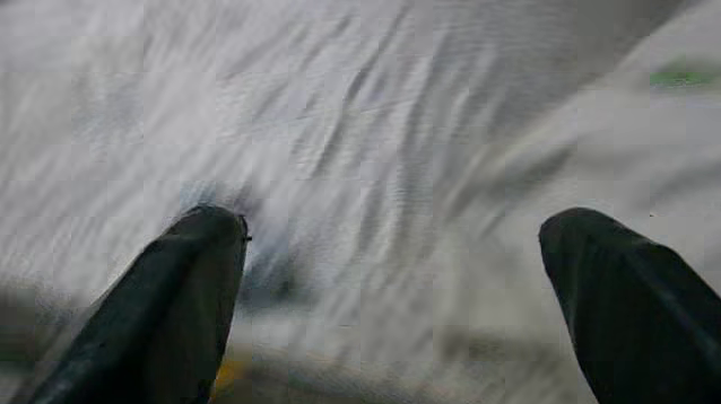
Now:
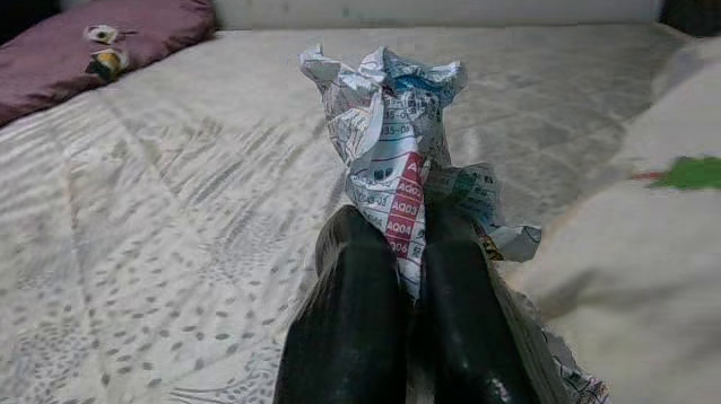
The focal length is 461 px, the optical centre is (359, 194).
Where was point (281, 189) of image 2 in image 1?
[304, 76]
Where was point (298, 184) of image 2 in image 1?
[320, 74]
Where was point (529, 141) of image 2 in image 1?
[539, 62]
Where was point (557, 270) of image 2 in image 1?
[545, 147]
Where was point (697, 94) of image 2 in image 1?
[699, 22]
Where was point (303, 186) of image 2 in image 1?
[324, 77]
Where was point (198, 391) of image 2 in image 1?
hidden
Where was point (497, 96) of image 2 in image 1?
[516, 17]
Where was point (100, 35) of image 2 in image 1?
out of view
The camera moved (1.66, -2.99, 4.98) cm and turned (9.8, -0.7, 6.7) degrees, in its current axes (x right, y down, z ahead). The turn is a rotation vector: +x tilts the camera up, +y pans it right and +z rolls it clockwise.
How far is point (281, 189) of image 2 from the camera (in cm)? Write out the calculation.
Match in image 1: (304, 76)
Lens distortion: small
With the camera's turn undone = (304, 76) rotated by (-9.8, 0.7, -6.7) degrees = (303, 164)
Parallax in y = 164 − 189 = -25 px
Pixels from centre = 164 − 194 = -30 px
Depth = (focal length × move down − pixels from centre × move ahead) ÷ parallax = (461 × (-2.99) − (-30) × 4.98) ÷ (-25) = (-1378.39 − (-149.4)) ÷ (-25) = -1228.99 ÷ (-25) = 49.2 cm
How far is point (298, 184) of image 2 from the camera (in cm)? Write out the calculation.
Match in image 1: (320, 74)
Lens distortion: small
With the camera's turn undone = (320, 74) rotated by (-9.8, 0.7, -6.7) degrees = (318, 160)
Parallax in y = 160 − 184 = -24 px
Pixels from centre = 160 − 194 = -34 px
Depth = (focal length × move down − pixels from centre × move ahead) ÷ parallax = (461 × (-2.99) − (-34) × 4.98) ÷ (-24) = (-1378.39 − (-169.32)) ÷ (-24) = -1209.07 ÷ (-24) = 50.4 cm
